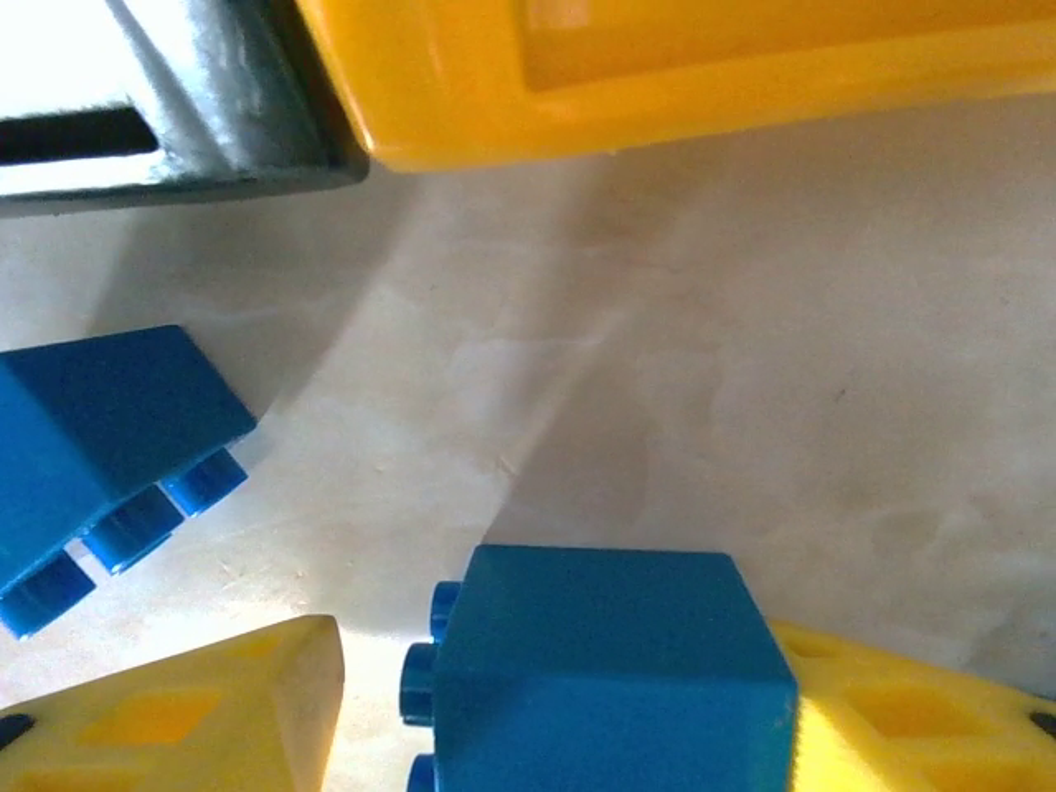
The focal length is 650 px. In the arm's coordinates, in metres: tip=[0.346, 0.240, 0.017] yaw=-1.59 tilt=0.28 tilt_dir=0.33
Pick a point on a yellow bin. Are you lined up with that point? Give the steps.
Yellow bin: at (659, 66)
Spot straight below the gripper: (532, 648)
Offset right in the image: about 0.014 m
Offset up in the image: about 0.068 m
Image right, in the arm's axes = (cos(yaw), sin(yaw)) = (cos(-1.59), sin(-1.59)) = (-0.019, -1.000)
Image up, in the arm's axes = (-sin(yaw), cos(yaw)) = (1.000, -0.019)
Move = offset right * image right + offset up * image up = 0.014 * (-0.019, -1.000) + 0.068 * (1.000, -0.019) = (0.068, -0.015) m
Goal = tip + move = (0.346, 0.240) + (0.068, -0.015) = (0.414, 0.225) m
Length of the move = sqrt(0.068^2 + (-0.015)^2) = 0.070 m
Lined up (within 0.02 m)? 0.070 >= 0.02, so no
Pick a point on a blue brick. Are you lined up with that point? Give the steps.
Blue brick: at (603, 660)
Spot straight below the gripper: (532, 648)
Offset right in the image: about 0.010 m
Offset up in the image: about 0.012 m
Image right, in the arm's axes = (cos(yaw), sin(yaw)) = (cos(-1.59), sin(-1.59)) = (-0.019, -1.000)
Image up, in the arm's axes = (-sin(yaw), cos(yaw)) = (1.000, -0.019)
Move = offset right * image right + offset up * image up = 0.010 * (-0.019, -1.000) + 0.012 * (1.000, -0.019) = (0.012, -0.010) m
Goal = tip + move = (0.346, 0.240) + (0.012, -0.010) = (0.358, 0.230) m
Length of the move = sqrt(0.012^2 + (-0.010)^2) = 0.016 m
Lined up (within 0.02 m)? 0.016 < 0.02, so yes
